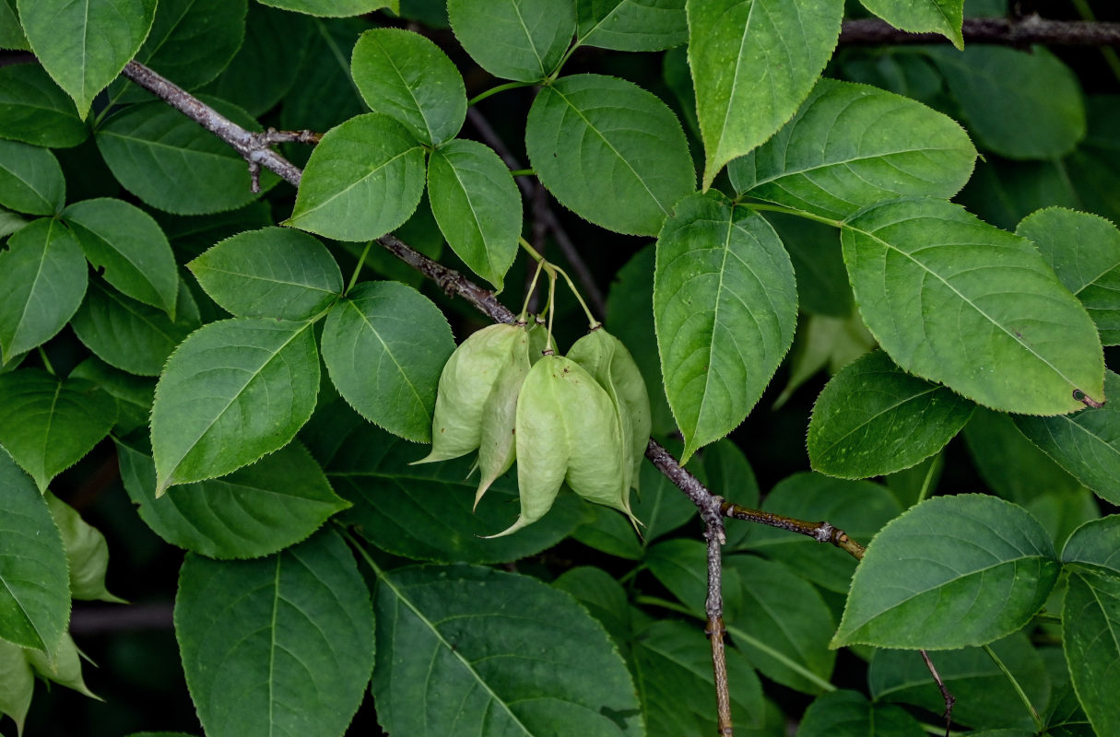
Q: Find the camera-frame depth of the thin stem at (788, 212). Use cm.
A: That's 31.9 centimeters.
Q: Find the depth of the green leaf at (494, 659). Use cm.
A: That's 34.9 centimeters.
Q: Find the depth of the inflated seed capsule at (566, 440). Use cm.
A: That's 29.0 centimeters.
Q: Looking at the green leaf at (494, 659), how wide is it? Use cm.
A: About 4.4 centimeters, judging by the image.
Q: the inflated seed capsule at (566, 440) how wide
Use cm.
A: 2.3 centimeters or so.
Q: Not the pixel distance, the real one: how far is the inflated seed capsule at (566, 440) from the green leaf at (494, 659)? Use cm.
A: I get 8.8 centimeters.
